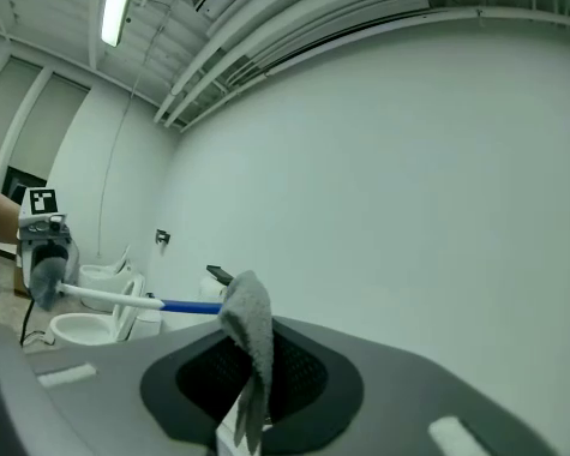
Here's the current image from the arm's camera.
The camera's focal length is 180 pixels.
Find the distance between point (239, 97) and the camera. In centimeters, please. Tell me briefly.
The camera's distance to point (239, 97) comes out to 142.7cm.

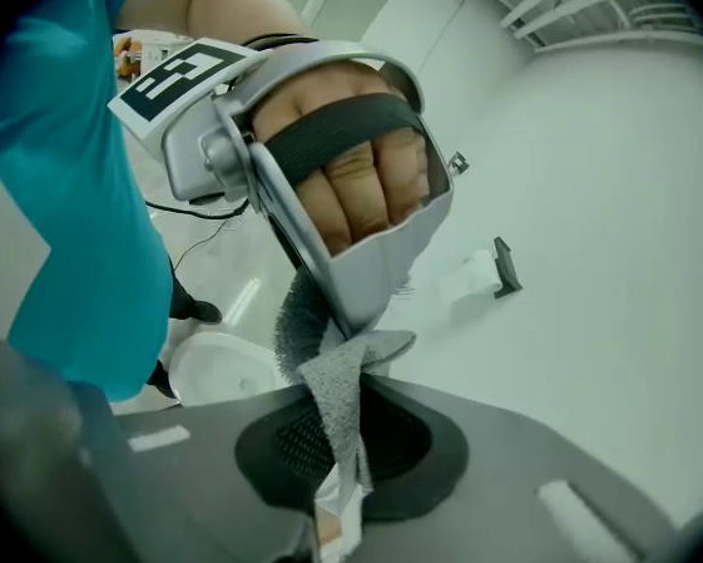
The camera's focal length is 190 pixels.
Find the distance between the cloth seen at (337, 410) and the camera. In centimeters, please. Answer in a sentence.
The camera's distance to the cloth seen at (337, 410) comes out to 6.2cm.

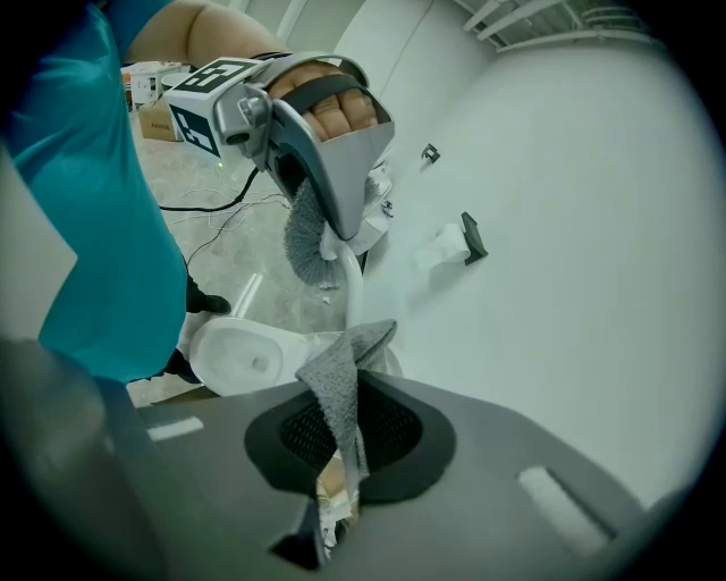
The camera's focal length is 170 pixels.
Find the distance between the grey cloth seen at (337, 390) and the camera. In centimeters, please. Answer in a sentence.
The camera's distance to the grey cloth seen at (337, 390) comes out to 7.9cm.

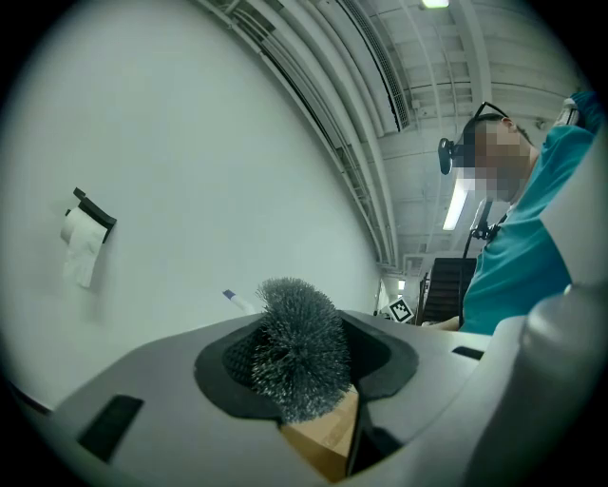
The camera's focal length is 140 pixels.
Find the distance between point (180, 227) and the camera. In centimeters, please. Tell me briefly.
The camera's distance to point (180, 227) comes out to 48.1cm.

